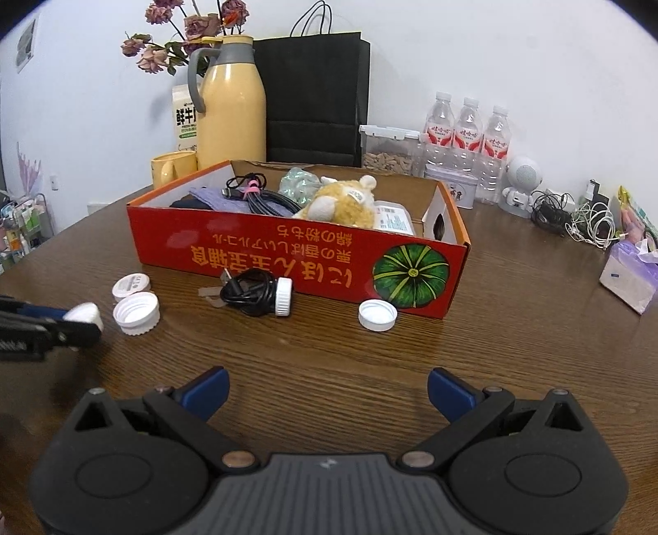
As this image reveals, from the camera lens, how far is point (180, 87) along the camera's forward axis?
51.8 centimetres

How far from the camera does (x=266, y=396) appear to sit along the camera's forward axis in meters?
0.179

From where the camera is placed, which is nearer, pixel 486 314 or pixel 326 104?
pixel 486 314

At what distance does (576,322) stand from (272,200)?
1.287 feet

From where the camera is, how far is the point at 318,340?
0.223 metres

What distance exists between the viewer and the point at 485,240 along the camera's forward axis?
411 mm

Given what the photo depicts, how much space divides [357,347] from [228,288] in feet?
0.381

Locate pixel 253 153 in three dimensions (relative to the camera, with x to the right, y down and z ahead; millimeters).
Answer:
(-144, -269, 517)

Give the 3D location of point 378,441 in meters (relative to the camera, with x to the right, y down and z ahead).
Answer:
(0.027, 0.081, 0.158)

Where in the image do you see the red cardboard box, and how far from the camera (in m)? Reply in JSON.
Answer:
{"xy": [288, 255], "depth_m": 0.245}

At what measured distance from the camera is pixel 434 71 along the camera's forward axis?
50.4 centimetres

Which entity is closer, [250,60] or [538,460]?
[538,460]

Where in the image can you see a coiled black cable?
[251, 290]

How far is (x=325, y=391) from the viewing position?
0.607 feet

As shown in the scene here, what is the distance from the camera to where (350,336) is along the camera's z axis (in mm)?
228

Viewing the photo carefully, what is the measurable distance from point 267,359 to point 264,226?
10.3cm

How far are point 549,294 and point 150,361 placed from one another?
0.408m

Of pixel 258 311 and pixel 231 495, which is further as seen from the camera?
pixel 258 311

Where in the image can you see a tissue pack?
[629, 276]

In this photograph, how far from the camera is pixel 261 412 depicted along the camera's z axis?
0.555 feet
